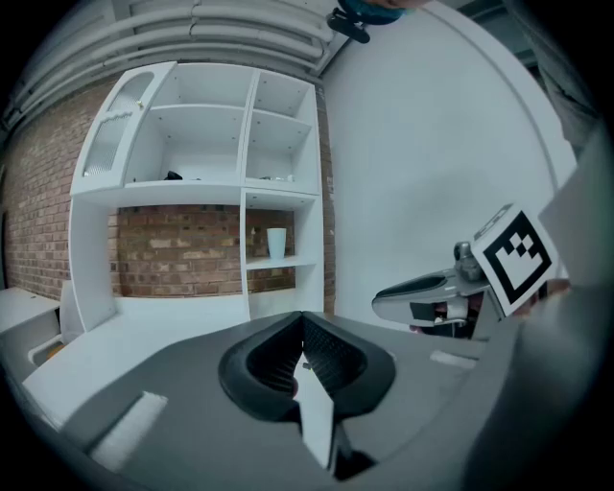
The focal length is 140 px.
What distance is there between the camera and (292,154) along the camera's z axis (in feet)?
2.451

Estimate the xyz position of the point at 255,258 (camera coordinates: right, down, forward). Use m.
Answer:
(-0.241, 0.063, 0.664)

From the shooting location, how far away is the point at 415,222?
54.5 centimetres

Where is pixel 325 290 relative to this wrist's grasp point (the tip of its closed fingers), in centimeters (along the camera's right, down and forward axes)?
(12.6, 26.1, 87.2)

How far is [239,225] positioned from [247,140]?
42.5cm

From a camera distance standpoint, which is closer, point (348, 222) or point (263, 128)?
point (263, 128)

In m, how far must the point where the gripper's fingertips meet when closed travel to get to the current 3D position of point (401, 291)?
0.137

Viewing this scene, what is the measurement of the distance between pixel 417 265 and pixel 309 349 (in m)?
0.658

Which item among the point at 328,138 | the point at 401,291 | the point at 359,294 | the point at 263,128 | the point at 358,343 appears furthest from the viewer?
the point at 328,138

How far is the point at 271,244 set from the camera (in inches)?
22.61

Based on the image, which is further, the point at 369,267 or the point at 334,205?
the point at 334,205

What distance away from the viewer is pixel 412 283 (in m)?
0.170

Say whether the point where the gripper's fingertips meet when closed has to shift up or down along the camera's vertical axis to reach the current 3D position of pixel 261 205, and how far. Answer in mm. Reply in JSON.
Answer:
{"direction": "up", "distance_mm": 228}

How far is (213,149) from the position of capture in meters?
0.577

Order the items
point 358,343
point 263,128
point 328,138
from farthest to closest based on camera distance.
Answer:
1. point 328,138
2. point 263,128
3. point 358,343

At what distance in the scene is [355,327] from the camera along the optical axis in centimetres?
8.0

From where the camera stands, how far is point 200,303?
22.08 inches

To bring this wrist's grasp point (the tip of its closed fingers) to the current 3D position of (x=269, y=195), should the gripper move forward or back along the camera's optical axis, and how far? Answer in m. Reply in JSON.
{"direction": "forward", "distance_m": 0.368}

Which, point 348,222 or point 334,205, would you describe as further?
point 334,205

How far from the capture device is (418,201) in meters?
0.524

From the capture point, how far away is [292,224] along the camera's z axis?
0.854m

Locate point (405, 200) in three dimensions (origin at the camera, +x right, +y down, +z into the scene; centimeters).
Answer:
(45.6, -20.5, 57.9)

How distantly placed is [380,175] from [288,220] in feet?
1.869

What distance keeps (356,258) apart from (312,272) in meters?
0.378

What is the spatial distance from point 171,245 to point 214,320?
1.408 feet

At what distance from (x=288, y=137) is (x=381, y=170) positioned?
19.92 inches

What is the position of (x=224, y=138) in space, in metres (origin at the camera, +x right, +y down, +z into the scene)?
(-0.402, -0.521, 0.555)
